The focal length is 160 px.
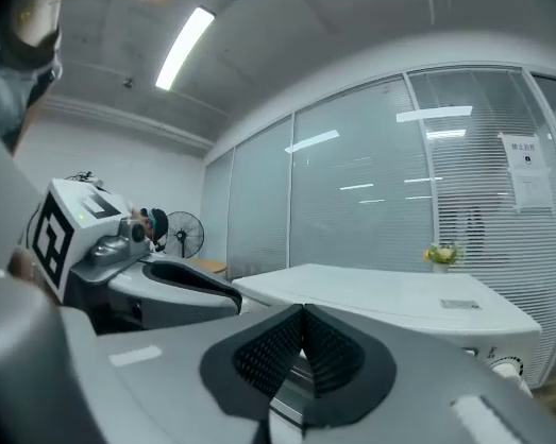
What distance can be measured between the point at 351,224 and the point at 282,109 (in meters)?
1.536

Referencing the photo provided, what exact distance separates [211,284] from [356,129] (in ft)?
4.384

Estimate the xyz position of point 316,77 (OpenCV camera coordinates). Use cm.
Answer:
(34.9, -156.7, 135.3)

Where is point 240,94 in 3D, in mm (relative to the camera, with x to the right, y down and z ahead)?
(-733, -2270, 2456)

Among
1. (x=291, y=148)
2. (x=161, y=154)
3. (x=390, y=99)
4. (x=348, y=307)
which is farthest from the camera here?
(x=161, y=154)

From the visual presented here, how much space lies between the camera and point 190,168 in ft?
9.770

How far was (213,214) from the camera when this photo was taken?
8.409 feet

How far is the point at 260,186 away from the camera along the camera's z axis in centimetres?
174.2

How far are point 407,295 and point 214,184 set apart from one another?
9.472 feet

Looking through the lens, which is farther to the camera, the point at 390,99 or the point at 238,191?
the point at 238,191

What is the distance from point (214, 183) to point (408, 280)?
9.427 feet

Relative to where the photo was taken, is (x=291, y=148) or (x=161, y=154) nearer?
(x=291, y=148)

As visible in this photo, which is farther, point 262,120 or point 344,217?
point 262,120

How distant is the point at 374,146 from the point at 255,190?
4.174ft

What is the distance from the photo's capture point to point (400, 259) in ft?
2.546

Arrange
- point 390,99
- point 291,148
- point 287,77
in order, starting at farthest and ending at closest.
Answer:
point 287,77 → point 291,148 → point 390,99

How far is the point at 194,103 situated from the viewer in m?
2.473

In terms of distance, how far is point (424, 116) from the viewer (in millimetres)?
674

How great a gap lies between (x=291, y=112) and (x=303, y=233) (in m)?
1.281

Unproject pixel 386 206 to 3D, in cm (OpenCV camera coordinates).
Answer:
(67.4, -10.2, 86.3)

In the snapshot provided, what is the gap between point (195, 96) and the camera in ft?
7.727

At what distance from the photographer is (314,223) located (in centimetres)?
124.0

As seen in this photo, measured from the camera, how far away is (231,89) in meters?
2.364
